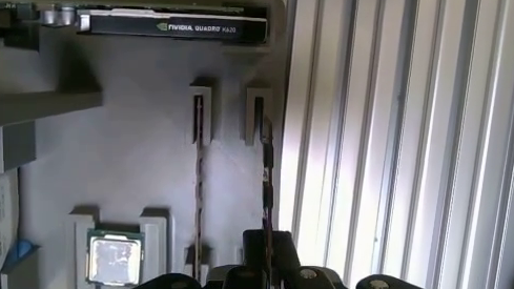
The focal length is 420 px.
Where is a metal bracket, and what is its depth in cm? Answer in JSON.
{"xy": [255, 95], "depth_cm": 24.9}
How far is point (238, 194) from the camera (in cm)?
27.5
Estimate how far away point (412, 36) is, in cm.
27.0
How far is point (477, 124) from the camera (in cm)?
27.8
